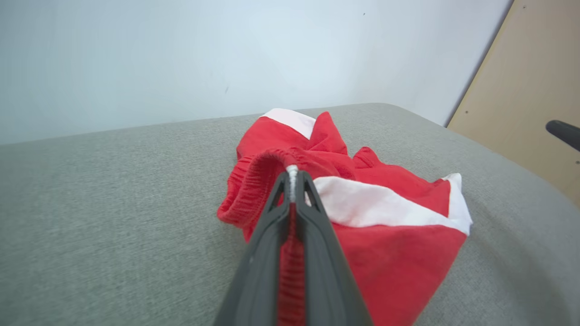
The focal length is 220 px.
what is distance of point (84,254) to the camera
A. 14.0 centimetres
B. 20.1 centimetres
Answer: A. 14.0 centimetres
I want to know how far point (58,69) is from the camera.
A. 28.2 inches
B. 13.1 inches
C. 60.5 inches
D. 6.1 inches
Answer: B. 13.1 inches
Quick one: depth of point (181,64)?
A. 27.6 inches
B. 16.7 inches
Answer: B. 16.7 inches
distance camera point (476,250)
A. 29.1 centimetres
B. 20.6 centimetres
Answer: B. 20.6 centimetres
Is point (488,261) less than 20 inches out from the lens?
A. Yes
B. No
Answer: A. Yes
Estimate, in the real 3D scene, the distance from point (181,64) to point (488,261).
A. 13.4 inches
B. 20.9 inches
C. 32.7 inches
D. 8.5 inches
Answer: B. 20.9 inches
